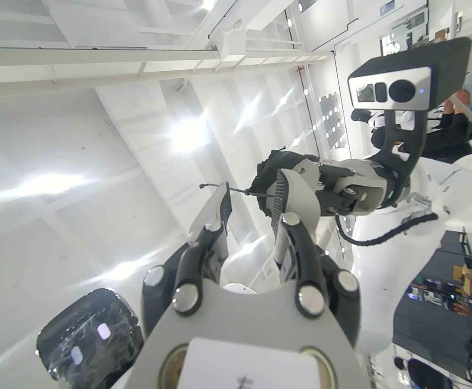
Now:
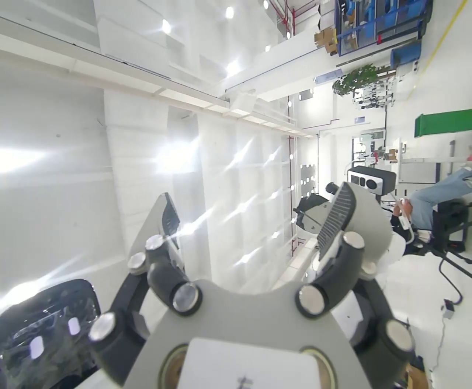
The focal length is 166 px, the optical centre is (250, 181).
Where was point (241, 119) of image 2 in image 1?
[237, 67]
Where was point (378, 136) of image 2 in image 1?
[416, 22]
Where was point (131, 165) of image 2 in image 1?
[151, 155]
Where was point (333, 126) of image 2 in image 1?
[351, 31]
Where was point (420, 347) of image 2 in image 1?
out of view
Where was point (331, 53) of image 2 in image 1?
out of view
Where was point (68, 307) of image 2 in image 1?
[93, 315]
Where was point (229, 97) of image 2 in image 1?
[216, 44]
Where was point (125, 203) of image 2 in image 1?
[162, 190]
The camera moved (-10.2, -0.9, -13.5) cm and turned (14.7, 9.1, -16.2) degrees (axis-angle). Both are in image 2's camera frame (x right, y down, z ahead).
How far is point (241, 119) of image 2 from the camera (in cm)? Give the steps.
In image 1: (237, 67)
Lens distortion: small
Without the rotation = (237, 67) rotated by (-14.7, -9.1, 16.2) degrees = (237, 117)
Disparity in x = 237 - 241 = -4 px, too small to triangulate
Depth ~ 612.9 cm
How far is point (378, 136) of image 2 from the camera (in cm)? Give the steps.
In image 1: (416, 22)
Lens distortion: small
Without the rotation = (416, 22) rotated by (-14.7, -9.1, 16.2) degrees = (375, 135)
Disparity in x = 375 - 378 = -3 px, too small to triangulate
Depth ~ 572.4 cm
